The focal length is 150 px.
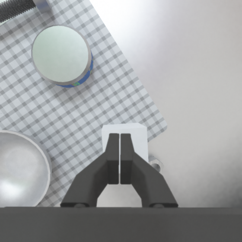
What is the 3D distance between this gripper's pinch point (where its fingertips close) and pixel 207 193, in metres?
0.263

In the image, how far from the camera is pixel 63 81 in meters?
0.212

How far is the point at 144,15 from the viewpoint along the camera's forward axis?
249 mm

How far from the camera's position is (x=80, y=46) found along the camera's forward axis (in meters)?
0.210

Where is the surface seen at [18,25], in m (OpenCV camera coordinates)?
(-0.162, -0.151, 0.233)

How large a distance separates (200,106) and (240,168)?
0.152m

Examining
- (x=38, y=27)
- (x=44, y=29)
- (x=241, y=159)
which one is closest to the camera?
(x=44, y=29)

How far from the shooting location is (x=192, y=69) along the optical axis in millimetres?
264

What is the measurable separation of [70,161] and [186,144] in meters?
0.215

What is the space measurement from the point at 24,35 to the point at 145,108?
229 millimetres

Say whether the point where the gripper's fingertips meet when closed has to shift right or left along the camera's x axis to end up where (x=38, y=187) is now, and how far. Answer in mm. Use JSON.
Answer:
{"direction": "left", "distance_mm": 134}

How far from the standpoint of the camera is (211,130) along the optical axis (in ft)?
0.910

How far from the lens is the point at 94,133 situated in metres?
0.258

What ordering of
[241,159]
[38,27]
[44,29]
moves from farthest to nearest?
[241,159]
[38,27]
[44,29]

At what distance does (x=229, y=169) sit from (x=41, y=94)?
1.223ft

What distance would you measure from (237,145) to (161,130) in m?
0.155

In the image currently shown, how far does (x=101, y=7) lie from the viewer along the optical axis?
0.242 m

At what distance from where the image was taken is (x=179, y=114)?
0.270 m

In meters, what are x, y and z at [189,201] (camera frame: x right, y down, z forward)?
(0.133, 0.156, 0.287)

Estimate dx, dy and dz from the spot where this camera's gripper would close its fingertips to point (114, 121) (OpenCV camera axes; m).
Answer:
(-0.009, -0.021, 0.131)

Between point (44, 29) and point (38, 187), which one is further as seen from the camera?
point (38, 187)

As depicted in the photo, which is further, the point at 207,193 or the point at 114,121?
the point at 207,193

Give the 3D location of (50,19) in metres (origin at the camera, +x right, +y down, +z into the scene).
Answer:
(-0.113, -0.163, 0.235)

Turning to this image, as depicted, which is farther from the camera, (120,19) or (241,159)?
(241,159)

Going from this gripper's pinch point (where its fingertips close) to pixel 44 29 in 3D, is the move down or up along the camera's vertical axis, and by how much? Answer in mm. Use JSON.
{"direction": "up", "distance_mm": 148}

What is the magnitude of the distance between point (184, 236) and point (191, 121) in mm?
251

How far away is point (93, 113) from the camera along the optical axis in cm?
25.4
